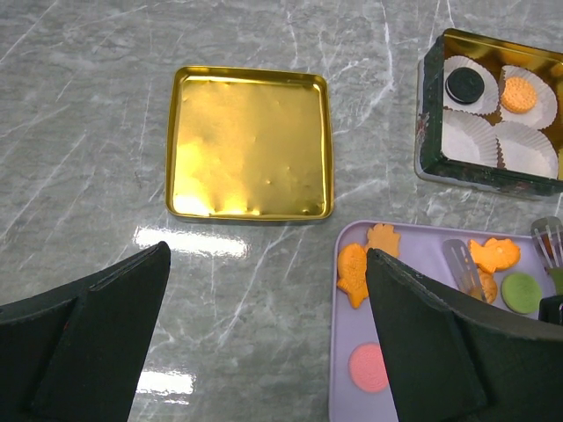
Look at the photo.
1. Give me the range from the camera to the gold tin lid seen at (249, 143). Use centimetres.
38.3cm
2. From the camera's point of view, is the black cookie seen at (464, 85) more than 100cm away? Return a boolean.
false
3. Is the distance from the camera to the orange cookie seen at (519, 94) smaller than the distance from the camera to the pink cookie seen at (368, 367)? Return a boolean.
false
